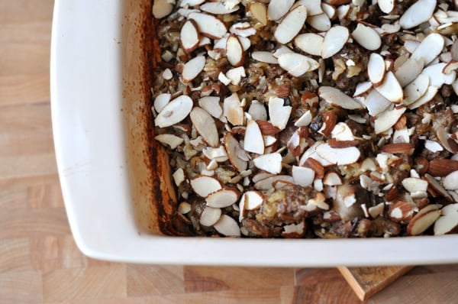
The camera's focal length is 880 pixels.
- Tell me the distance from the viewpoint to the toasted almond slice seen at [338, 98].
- I'd say 16.6in.
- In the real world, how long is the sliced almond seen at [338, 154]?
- Roughly 0.8in at its longest.
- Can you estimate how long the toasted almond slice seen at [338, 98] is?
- 0.9in.
